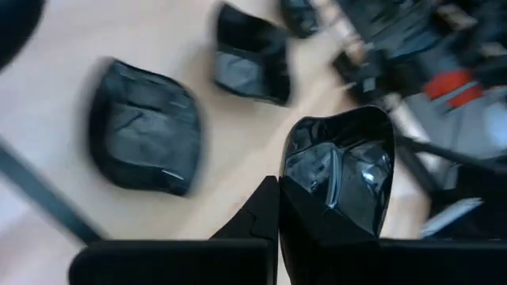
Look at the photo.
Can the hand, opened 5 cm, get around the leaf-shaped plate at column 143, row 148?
No
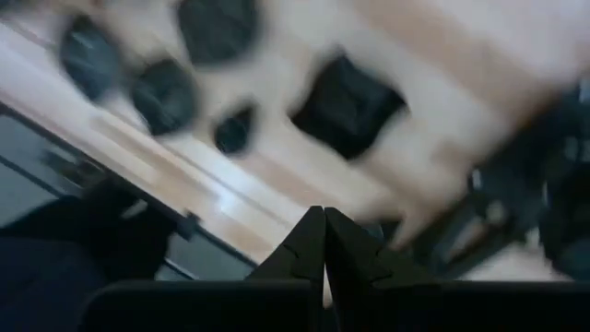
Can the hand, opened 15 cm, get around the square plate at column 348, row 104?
Yes
